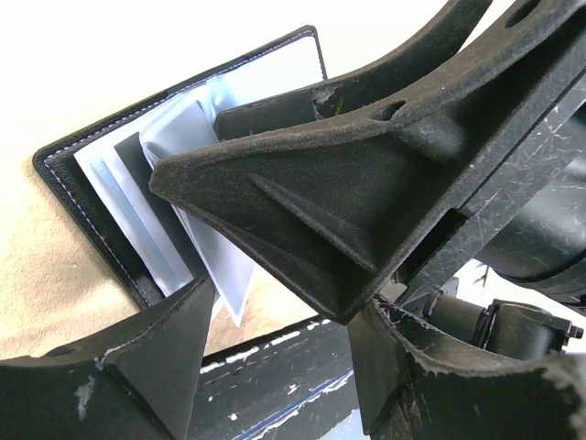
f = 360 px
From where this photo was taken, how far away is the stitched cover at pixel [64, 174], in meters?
Around 0.127 meters
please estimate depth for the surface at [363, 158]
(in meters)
Around 0.099 meters
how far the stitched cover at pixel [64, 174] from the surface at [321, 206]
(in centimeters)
Around 9.4 centimeters
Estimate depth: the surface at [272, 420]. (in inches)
Around 9.9 inches
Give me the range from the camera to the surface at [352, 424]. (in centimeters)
Around 35.1 centimeters
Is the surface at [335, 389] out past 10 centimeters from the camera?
Yes
